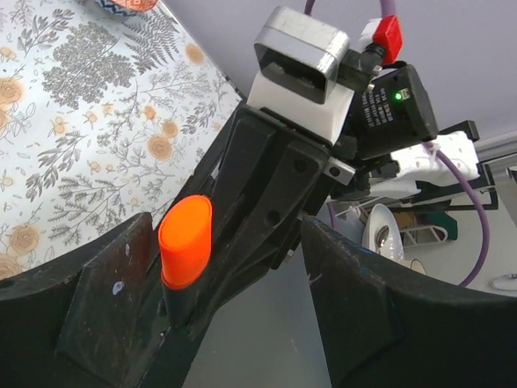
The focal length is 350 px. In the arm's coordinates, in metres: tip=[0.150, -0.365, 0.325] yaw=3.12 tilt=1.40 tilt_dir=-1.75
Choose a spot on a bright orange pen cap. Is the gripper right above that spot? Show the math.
Bright orange pen cap: pixel (185, 230)
Where the gripper would land: (28, 292)
Gap right in the image ≈ -0.025 m, ignoring height (the point only appears right of the landing spot because of the viewpoint)
Gap up in the image ≈ -0.011 m, ignoring height (the point only appears above the landing spot because of the viewpoint)
Image right, in the arm's axes = (cos(yaw), sin(yaw)) = (cos(3.12), sin(3.12)) = (-1.000, 0.022)
Image up, in the arm's axes = (-sin(yaw), cos(yaw)) = (-0.022, -1.000)
Move = gap right × image right + gap up × image up = -0.025 × (-1.000, 0.022) + (-0.011) × (-0.022, -1.000) = (0.025, 0.010) m
Goal = tip + move = (0.150, -0.365) + (0.025, 0.010) = (0.175, -0.355) m
Length of the move = √(0.025² + 0.010²) = 0.027 m
Lined up (within 0.02 m)? 0.027 ≥ 0.02, so no
